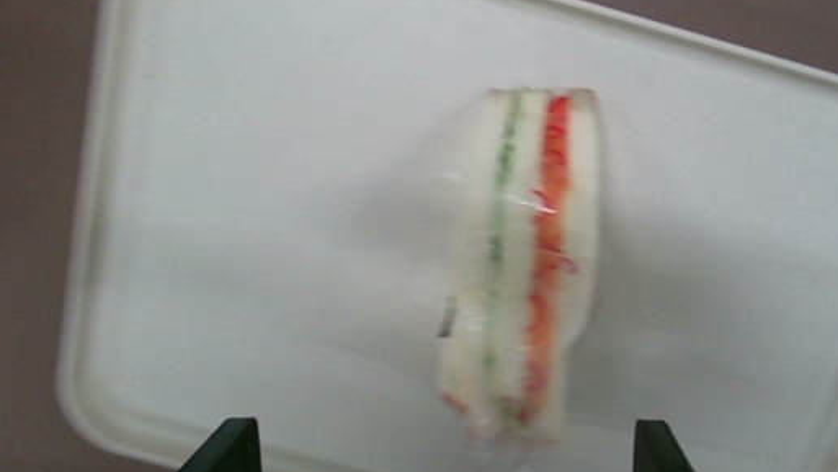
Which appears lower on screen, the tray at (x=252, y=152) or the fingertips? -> The fingertips.
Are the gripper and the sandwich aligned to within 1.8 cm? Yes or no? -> No.
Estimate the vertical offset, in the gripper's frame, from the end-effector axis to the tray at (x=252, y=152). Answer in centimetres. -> up by 6.4
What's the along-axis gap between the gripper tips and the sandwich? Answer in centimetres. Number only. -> 9.5
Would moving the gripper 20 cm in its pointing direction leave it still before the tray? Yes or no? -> No.
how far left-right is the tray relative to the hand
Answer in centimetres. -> left by 10.0
